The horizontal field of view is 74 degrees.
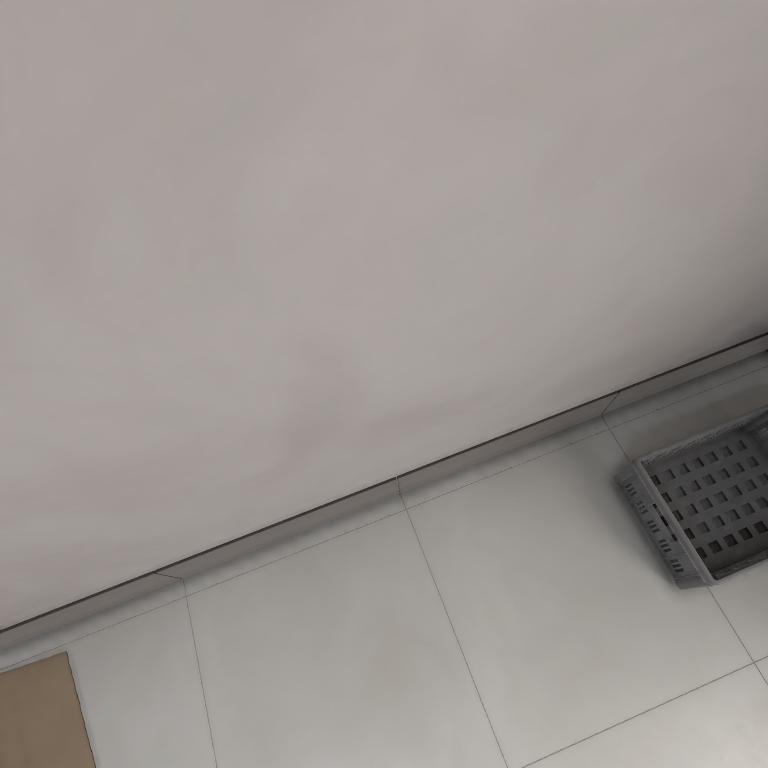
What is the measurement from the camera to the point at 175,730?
45.62 inches

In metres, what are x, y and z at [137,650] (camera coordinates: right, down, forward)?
(-0.603, 0.652, 1.237)

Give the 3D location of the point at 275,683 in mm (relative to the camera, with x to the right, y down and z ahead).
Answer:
(-254, 701, 1185)

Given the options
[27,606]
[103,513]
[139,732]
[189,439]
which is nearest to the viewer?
[189,439]

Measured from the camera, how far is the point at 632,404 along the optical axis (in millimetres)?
1414

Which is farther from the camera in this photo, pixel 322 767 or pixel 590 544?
pixel 590 544

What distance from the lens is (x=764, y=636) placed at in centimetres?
115.3

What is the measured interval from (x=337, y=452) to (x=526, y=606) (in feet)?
2.138

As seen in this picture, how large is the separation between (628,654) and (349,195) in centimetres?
121.9

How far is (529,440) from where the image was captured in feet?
4.475

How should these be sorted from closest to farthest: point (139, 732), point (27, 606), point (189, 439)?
1. point (189, 439)
2. point (27, 606)
3. point (139, 732)

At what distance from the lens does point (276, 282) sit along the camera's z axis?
48.7cm

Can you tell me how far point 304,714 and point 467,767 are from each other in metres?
0.374

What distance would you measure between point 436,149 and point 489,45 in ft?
0.270

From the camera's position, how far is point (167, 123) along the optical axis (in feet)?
1.061

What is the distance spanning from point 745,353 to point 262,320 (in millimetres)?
1423

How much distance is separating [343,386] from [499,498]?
30.19 inches

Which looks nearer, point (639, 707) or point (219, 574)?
point (639, 707)

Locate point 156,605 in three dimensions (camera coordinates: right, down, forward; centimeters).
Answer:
(-57.5, 56.0, 127.8)

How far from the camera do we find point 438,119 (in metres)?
0.394

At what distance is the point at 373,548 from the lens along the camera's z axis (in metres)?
1.299

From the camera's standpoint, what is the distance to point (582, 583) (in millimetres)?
1228

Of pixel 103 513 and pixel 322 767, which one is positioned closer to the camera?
pixel 103 513
